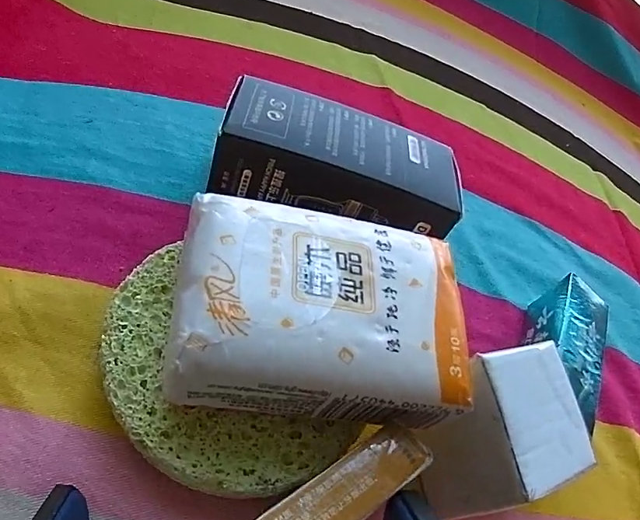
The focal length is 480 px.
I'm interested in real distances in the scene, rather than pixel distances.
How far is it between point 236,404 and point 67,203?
10.1 centimetres

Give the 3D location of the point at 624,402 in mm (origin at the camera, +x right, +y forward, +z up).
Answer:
(155, 197, -59)

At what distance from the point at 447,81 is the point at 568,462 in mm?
271

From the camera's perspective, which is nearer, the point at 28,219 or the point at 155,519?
the point at 155,519

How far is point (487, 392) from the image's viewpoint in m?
0.11

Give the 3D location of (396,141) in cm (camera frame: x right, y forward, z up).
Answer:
(2.8, 16.6, 4.2)

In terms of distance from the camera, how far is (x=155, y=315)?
12.3 centimetres

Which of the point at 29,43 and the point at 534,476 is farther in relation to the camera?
the point at 29,43

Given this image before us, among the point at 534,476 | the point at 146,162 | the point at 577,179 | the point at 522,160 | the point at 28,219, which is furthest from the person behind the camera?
the point at 577,179

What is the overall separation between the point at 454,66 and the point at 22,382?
345mm

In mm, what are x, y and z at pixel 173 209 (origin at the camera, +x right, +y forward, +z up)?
(-51, 166, 19)

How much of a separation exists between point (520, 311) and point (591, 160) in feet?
0.75

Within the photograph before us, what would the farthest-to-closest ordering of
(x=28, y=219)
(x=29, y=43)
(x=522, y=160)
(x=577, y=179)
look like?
(x=577, y=179), (x=522, y=160), (x=29, y=43), (x=28, y=219)

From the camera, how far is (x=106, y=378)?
0.360 feet

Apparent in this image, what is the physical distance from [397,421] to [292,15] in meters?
0.28

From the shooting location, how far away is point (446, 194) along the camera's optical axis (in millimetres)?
159

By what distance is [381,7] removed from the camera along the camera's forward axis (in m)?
0.36

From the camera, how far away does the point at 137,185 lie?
168mm

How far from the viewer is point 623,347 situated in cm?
22.1

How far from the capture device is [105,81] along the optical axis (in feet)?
0.66

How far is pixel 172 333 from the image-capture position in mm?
98

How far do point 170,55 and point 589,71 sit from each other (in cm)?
46.2

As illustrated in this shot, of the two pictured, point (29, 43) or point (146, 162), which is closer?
point (146, 162)
